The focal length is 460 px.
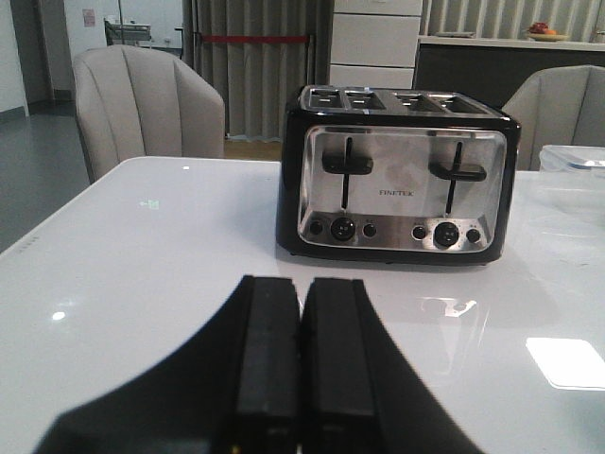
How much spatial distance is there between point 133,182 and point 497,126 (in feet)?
1.891

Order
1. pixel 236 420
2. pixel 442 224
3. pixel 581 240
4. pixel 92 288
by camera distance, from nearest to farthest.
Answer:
1. pixel 236 420
2. pixel 92 288
3. pixel 442 224
4. pixel 581 240

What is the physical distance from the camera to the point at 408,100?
64.9 cm

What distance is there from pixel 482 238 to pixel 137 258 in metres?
0.394

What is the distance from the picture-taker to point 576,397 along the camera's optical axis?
359 millimetres

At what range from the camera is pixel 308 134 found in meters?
0.489

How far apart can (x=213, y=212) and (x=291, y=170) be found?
0.216m

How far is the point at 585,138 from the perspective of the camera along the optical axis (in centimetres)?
165.6

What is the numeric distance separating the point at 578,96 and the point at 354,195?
4.996ft

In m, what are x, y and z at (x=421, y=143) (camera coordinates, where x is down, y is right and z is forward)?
(-0.066, 0.124, 0.489)

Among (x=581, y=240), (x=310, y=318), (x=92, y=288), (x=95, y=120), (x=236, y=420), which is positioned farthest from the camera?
(x=95, y=120)

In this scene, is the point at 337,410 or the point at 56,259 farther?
the point at 56,259

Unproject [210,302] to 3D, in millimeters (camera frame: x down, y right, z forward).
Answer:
(96, -93, 463)

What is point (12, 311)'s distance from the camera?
43.6 centimetres

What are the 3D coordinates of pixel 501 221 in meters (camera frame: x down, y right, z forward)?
(0.018, 0.220, 0.518)

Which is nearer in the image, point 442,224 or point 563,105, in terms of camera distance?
point 442,224

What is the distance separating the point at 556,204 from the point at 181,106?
1.282 metres

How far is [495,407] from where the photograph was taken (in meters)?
0.348

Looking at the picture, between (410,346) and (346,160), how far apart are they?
0.646ft

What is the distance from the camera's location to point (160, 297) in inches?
18.42

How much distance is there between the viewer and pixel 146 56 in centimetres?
159.0

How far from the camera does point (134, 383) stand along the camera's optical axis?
70 mm
